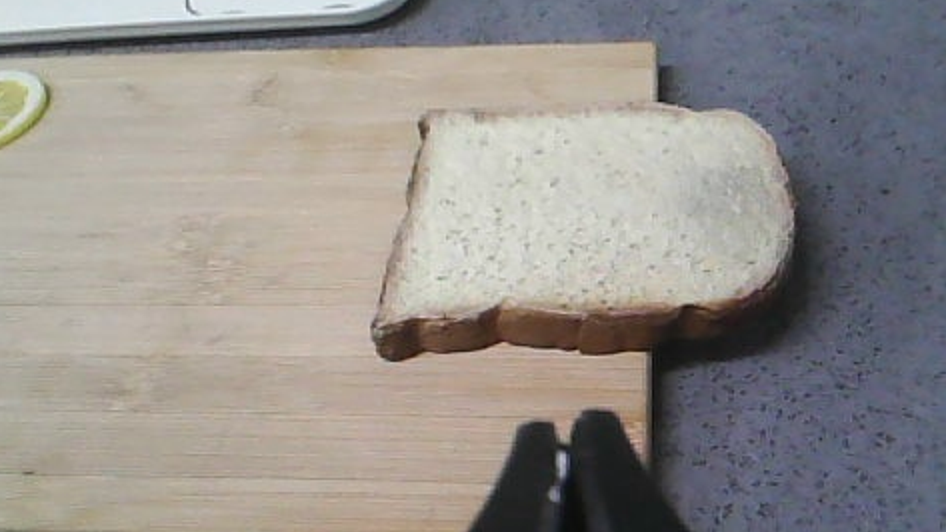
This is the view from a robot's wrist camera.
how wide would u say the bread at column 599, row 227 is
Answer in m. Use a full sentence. The true width of the bread at column 599, row 227 is 0.135 metres.
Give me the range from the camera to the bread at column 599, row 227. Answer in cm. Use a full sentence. The range from the camera to the bread at column 599, row 227 is 33.5 centimetres.
